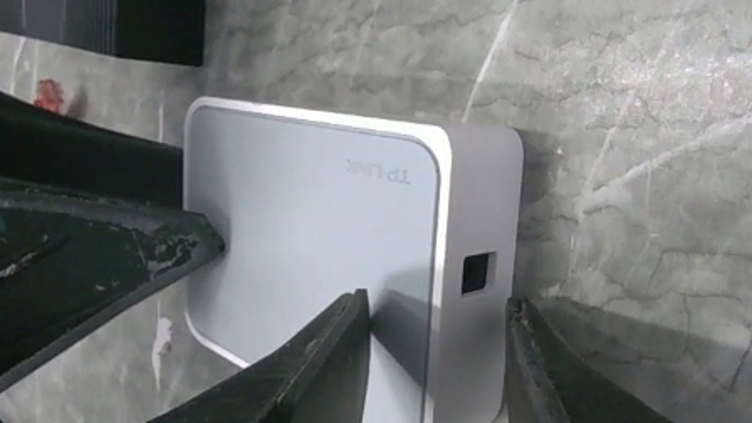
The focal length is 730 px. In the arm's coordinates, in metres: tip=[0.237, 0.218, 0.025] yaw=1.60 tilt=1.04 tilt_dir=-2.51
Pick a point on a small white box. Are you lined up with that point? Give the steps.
Small white box: pixel (353, 202)
Where the gripper would land if it went straight down: (435, 315)
Error right in the picture ≈ -0.016 m
Error up in the picture ≈ 0.023 m
Picture right, in the arm's axes = (cos(yaw), sin(yaw)) = (cos(1.60), sin(1.60)) = (-0.029, 1.000)
Picture up, in the arm's axes = (-sin(yaw), cos(yaw)) = (-1.000, -0.029)
Move = error right × picture right + error up × picture up = -0.016 × (-0.029, 1.000) + 0.023 × (-1.000, -0.029) = (-0.023, -0.017) m
Goal = tip + move = (0.237, 0.218) + (-0.023, -0.017) = (0.214, 0.201) m
Length of the move = √((-0.023)² + (-0.017)²) = 0.029 m
Lined up (within 0.02 m)? 0.029 ≥ 0.02, so no
